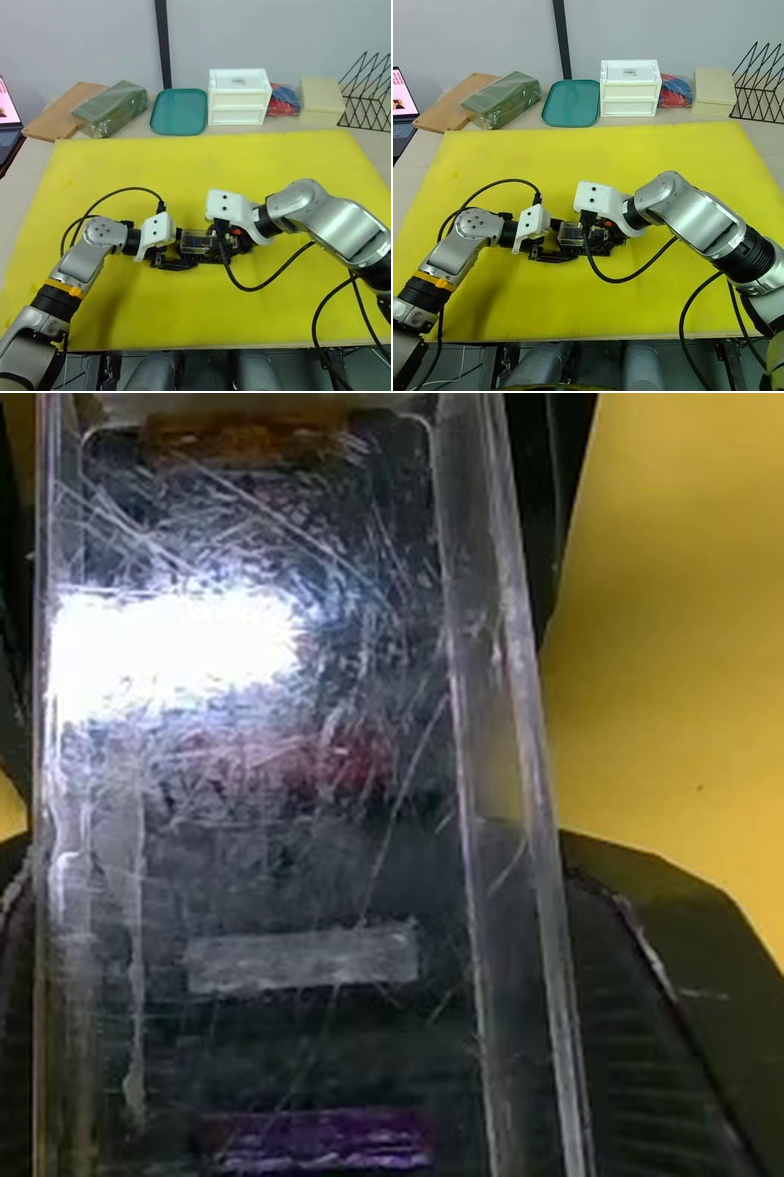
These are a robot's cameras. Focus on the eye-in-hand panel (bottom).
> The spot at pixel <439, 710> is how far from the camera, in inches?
Depth: 4 in.
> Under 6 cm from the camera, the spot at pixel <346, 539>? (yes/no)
No.
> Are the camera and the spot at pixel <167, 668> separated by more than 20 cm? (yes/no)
No.
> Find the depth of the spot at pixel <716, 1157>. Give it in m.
0.07 m from the camera.
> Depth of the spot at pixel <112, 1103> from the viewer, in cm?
Estimated at 8 cm.
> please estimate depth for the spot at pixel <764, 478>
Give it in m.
0.15 m.
